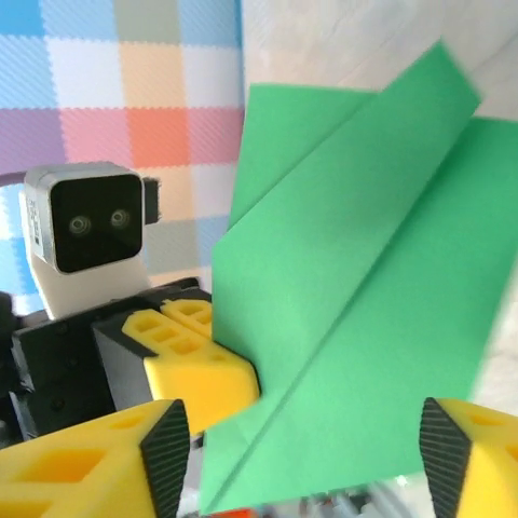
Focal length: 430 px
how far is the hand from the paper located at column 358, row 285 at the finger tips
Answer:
4.6cm
